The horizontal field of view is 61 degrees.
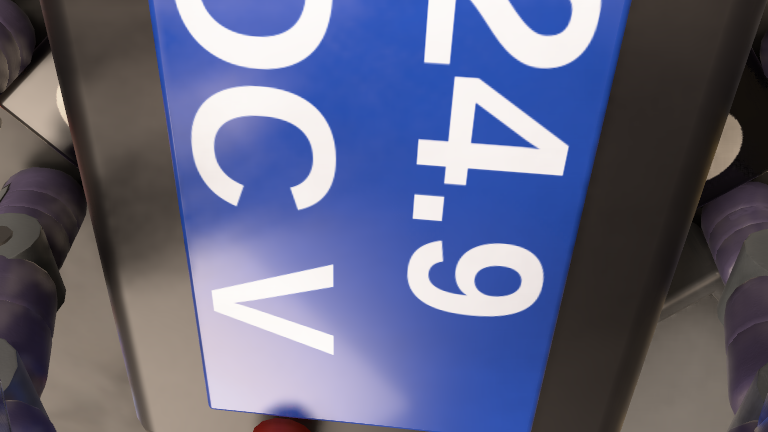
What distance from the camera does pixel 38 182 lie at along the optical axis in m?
0.16

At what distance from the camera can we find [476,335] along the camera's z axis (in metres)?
0.13

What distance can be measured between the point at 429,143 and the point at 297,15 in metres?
0.03

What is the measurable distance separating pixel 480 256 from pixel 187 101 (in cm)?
6.0

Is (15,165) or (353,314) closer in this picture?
(353,314)

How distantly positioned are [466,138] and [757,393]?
0.06 m

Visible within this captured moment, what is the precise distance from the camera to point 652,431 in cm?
21.1

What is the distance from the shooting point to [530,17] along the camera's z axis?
0.10m

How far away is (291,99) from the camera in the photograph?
10.9cm

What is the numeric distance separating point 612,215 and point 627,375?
0.04m

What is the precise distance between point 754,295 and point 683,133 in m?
0.04

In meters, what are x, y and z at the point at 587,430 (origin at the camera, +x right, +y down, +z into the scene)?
(0.046, 0.048, 0.146)

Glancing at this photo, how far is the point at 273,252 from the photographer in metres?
0.13

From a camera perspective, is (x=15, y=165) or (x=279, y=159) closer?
(x=279, y=159)

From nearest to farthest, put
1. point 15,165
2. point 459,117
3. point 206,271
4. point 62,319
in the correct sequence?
point 459,117 < point 206,271 < point 15,165 < point 62,319

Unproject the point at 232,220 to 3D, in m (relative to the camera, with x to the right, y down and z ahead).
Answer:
(-0.029, 0.001, 0.123)

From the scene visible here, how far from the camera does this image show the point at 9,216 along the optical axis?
0.14 m

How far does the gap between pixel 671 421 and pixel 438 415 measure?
0.10 metres

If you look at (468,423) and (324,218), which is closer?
(324,218)

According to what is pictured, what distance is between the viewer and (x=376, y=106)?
10.8 centimetres

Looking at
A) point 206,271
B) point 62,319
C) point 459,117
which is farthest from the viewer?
point 62,319

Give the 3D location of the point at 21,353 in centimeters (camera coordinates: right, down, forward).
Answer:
(-6.5, 2.5, 11.6)

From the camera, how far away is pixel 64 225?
0.15 metres
